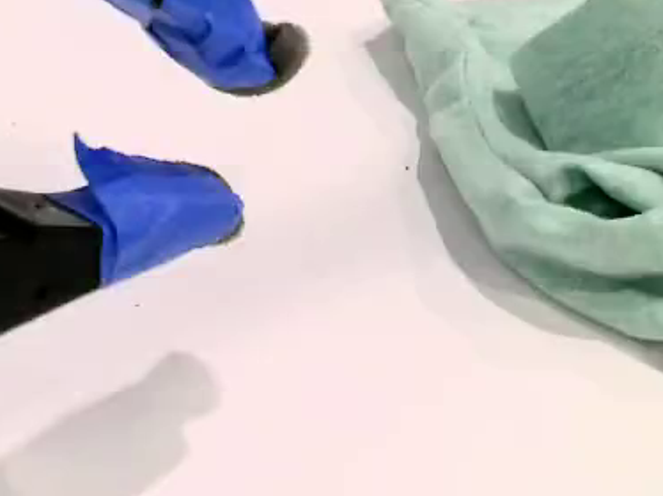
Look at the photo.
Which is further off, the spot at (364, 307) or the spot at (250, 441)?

the spot at (364, 307)

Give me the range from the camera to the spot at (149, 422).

approx. 15cm

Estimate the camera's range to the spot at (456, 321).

approx. 17cm

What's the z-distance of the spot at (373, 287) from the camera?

approx. 18cm

